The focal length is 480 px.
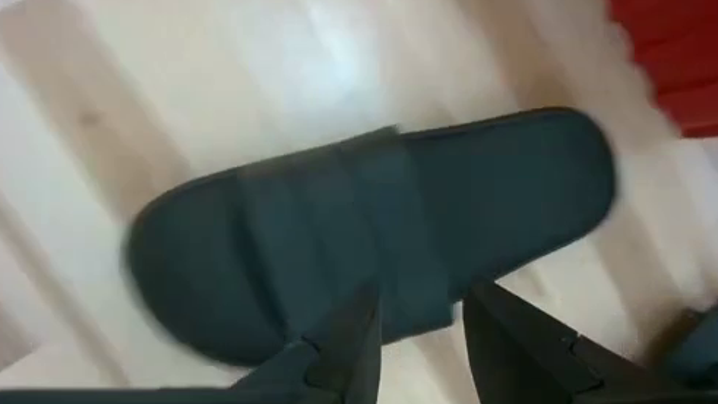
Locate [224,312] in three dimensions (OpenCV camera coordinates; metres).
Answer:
(-0.059, 0.049, 0.211)

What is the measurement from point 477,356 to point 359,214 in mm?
132

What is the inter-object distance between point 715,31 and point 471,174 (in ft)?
0.519

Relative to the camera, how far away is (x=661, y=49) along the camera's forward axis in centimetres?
28.6

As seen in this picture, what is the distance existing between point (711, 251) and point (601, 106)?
0.136 meters

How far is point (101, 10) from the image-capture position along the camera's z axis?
23.1 centimetres

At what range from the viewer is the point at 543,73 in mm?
291

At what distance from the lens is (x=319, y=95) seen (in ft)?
0.841

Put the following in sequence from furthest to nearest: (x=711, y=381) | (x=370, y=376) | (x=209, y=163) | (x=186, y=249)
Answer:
(x=711, y=381)
(x=209, y=163)
(x=186, y=249)
(x=370, y=376)

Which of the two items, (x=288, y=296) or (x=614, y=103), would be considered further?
(x=614, y=103)

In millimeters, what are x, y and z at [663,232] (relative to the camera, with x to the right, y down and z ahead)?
(208, 21, 313)

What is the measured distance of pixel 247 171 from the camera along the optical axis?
223 mm

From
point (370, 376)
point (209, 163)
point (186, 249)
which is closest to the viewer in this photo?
point (370, 376)

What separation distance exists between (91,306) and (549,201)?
0.781 feet

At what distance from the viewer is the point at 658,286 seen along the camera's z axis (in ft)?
1.023

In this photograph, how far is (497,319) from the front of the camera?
8.0 centimetres

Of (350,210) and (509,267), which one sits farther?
(509,267)

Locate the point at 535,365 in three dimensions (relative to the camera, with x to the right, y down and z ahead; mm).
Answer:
(25, 23, 66)

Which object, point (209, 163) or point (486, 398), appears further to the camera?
point (209, 163)

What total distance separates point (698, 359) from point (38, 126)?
39.8cm

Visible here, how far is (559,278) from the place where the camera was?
11.52 inches

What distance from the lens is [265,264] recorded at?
21.2 centimetres

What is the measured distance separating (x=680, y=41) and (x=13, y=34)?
0.352 m
